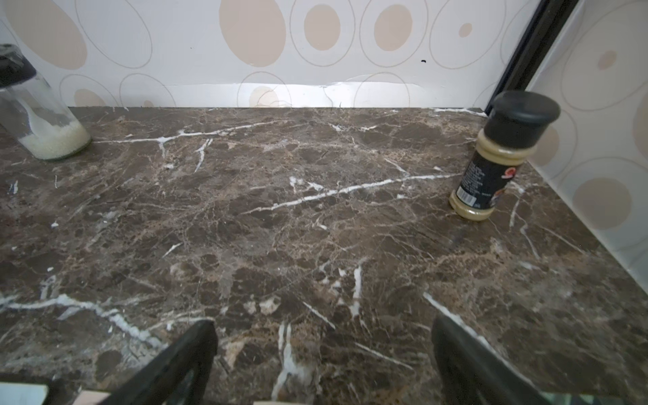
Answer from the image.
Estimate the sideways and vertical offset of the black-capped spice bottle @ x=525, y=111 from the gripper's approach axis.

14.0 centimetres right, 6.9 centimetres up

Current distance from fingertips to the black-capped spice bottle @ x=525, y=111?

18.9 centimetres

